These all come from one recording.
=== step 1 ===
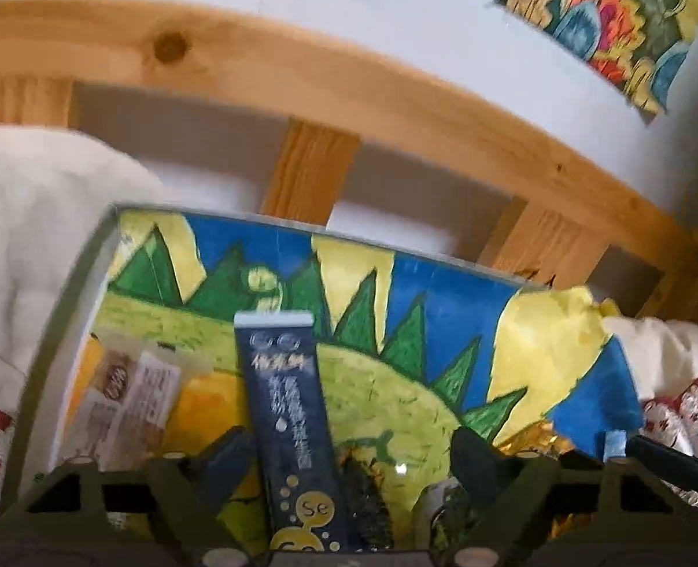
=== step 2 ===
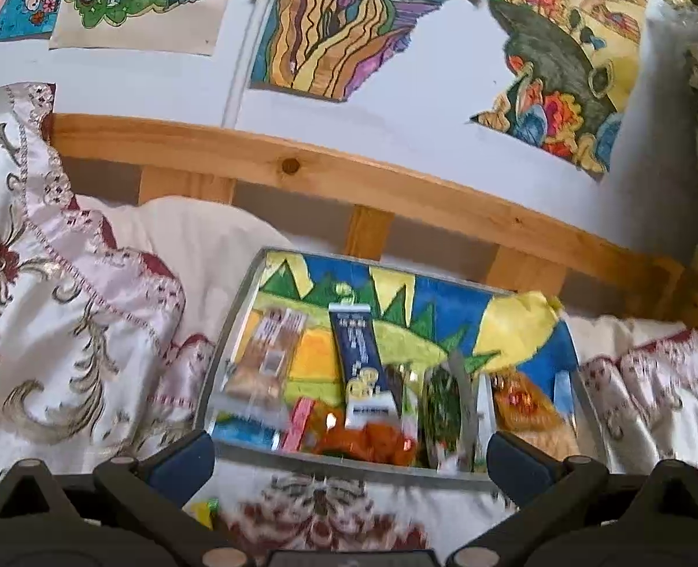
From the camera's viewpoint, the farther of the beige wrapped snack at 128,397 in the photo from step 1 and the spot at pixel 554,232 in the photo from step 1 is the spot at pixel 554,232 in the photo from step 1.
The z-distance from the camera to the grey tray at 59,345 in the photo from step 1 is seventeen centimetres.
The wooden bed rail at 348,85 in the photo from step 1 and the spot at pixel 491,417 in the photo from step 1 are twenty-two centimetres apart.
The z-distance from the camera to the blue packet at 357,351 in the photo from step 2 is forty centimetres.
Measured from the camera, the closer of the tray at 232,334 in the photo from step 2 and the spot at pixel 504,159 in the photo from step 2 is the tray at 232,334 in the photo from step 2.
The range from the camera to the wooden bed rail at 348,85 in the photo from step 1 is twenty-four centimetres.
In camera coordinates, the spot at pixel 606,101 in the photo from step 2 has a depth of fifty-two centimetres.
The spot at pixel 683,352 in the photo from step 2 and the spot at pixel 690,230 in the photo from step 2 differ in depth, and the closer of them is the spot at pixel 683,352 in the photo from step 2.
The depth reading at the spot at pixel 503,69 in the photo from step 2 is fifty-one centimetres.
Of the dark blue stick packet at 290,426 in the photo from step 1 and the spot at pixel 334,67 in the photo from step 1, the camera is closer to the dark blue stick packet at 290,426 in the photo from step 1.
